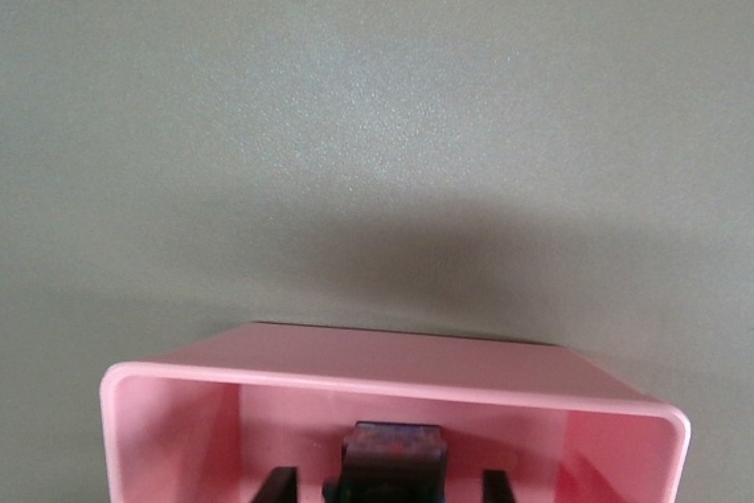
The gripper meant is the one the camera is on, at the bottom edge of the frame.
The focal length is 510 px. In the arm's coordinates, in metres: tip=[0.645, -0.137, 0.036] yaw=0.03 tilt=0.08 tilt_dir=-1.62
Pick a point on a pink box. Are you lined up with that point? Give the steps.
Pink box: at (257, 397)
Spot straight below the gripper: (392, 496)
Error right in the image ~ -0.053 m
Error up in the image ~ 0.021 m
Image right, in the arm's axes = (cos(yaw), sin(yaw)) = (cos(0.03), sin(0.03)) = (1.000, 0.030)
Image up, in the arm's axes = (-sin(yaw), cos(yaw)) = (-0.030, 1.000)
Move = error right * image right + error up * image up = -0.053 * (1.000, 0.030) + 0.021 * (-0.030, 1.000) = (-0.054, 0.019) m
Target = tip + move = (0.645, -0.137) + (-0.054, 0.019) = (0.591, -0.118) m
Distance to move = sqrt((-0.054)**2 + 0.019**2) = 0.057 m
Lined up (within 0.02 m)? 0.057 >= 0.02, so no
